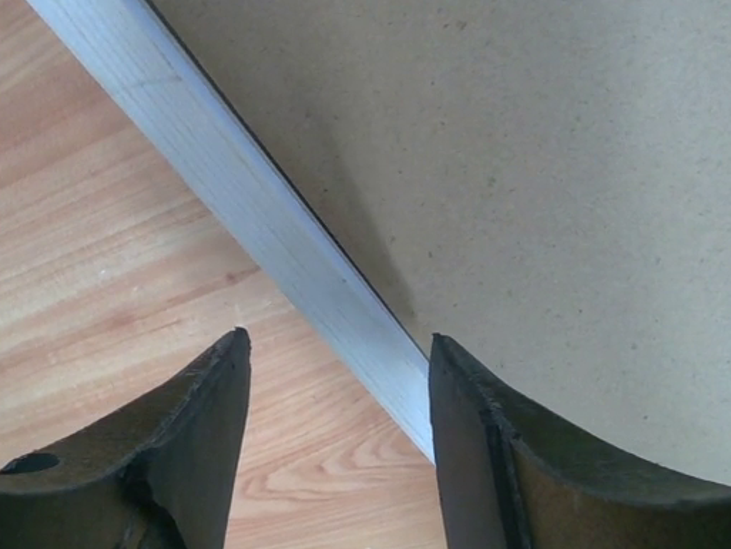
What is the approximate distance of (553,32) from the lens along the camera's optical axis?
137mm

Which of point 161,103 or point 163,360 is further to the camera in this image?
point 163,360

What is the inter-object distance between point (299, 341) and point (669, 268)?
0.105 metres

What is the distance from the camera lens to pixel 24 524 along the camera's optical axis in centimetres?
4.5

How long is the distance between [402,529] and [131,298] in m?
0.133

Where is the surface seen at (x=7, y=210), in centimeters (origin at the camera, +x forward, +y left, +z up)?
(15.8, 9.4, 1.7)

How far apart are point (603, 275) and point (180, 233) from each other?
0.116 meters

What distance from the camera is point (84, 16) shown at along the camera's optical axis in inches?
4.46

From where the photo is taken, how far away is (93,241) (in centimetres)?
16.3

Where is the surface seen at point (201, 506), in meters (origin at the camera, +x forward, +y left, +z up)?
(0.092, 0.025, -0.035)

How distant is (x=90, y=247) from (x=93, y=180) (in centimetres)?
2.0

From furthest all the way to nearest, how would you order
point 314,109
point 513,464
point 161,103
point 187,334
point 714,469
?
point 714,469 → point 187,334 → point 314,109 → point 161,103 → point 513,464

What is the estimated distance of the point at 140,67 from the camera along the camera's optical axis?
118 mm

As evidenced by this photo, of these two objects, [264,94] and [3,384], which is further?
[3,384]

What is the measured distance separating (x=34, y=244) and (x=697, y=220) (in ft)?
0.578

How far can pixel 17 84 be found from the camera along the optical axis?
0.141 meters

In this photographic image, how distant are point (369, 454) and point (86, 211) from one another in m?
0.119

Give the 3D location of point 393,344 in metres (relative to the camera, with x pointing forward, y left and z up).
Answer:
(0.158, -0.007, -0.018)

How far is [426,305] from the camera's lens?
0.175 metres

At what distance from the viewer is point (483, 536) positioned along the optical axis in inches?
3.60

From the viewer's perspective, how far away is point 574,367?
7.45 inches

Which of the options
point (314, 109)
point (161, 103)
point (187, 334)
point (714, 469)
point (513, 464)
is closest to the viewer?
point (513, 464)

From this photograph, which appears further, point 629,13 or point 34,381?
point 34,381
